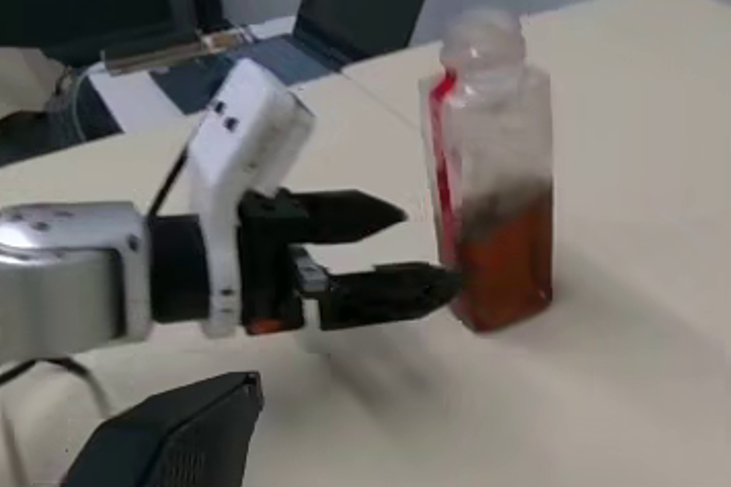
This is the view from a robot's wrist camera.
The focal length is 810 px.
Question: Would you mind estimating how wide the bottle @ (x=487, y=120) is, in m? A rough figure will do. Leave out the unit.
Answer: 0.06

